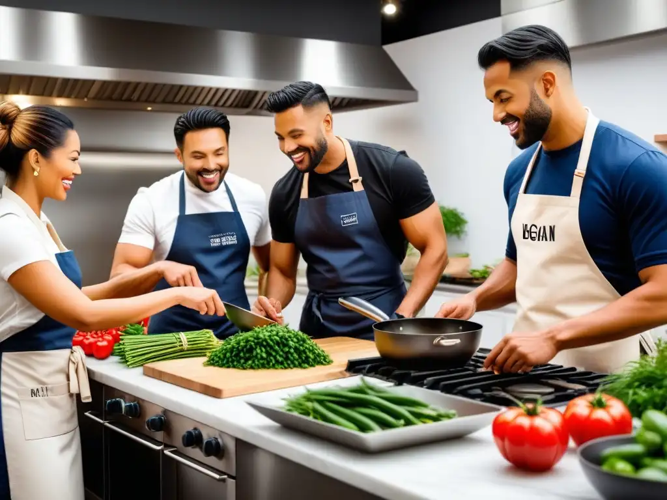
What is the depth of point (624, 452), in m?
1.182
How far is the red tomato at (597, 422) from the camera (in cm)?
145.0
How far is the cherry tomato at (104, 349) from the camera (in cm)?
260.4
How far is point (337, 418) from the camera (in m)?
1.575
